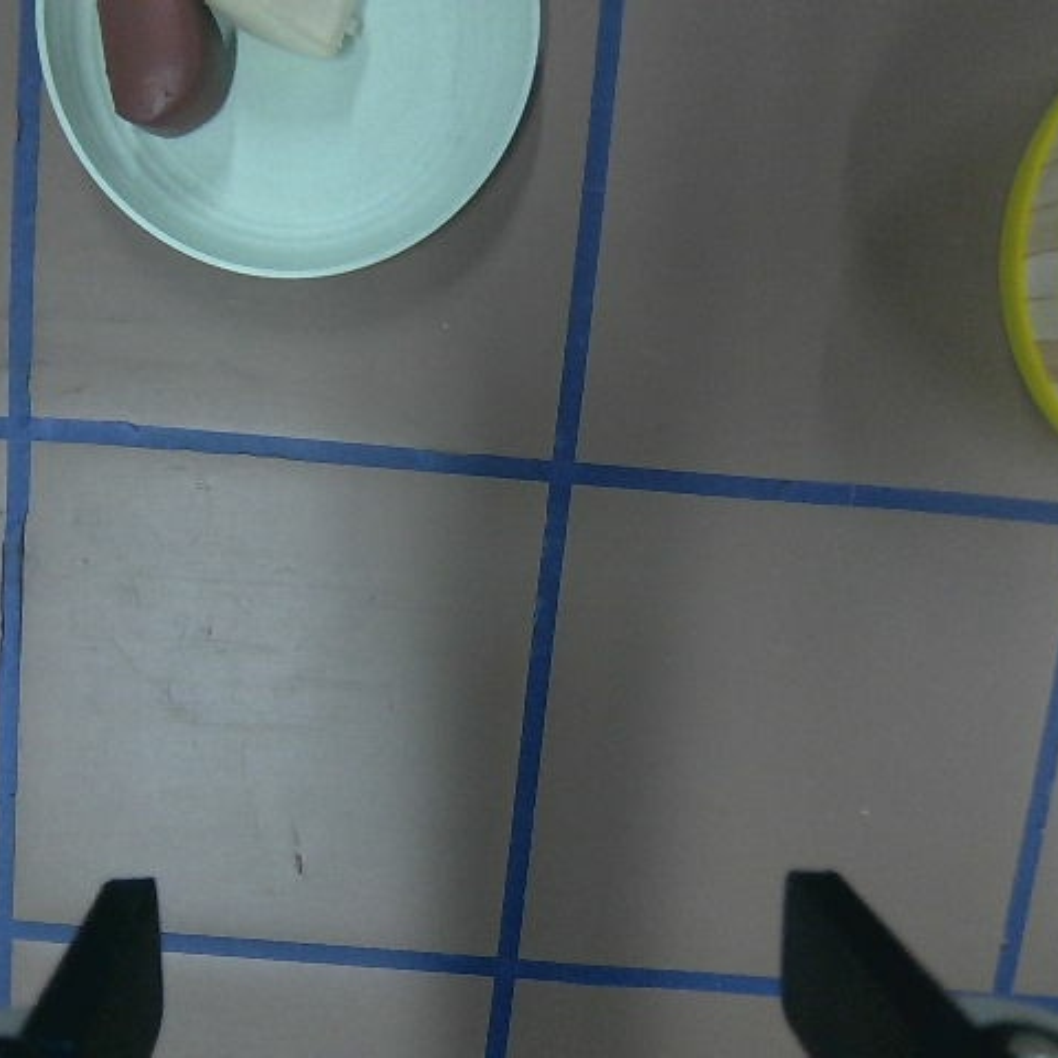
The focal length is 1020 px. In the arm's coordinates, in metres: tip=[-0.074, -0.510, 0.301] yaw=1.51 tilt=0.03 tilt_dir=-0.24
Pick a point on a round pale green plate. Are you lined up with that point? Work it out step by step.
Round pale green plate: pixel (331, 164)
Going straight down, the gripper lands at: (416, 569)
Offset right in the image ≈ -0.036 m
Offset up in the image ≈ 0.176 m
Image right, in the arm's axes = (cos(yaw), sin(yaw)) = (cos(1.51), sin(1.51)) = (0.061, 0.998)
Image up, in the arm's axes = (-sin(yaw), cos(yaw)) = (-0.998, 0.061)
Move = offset right × image right + offset up × image up = -0.036 × (0.061, 0.998) + 0.176 × (-0.998, 0.061) = (-0.178, -0.025) m
New position = tip + move = (-0.074, -0.510) + (-0.178, -0.025) = (-0.252, -0.535) m
Length of the move = √((-0.178)² + (-0.025)²) = 0.180 m
Lined up (within 0.02 m)? 0.180 ≥ 0.02, so no
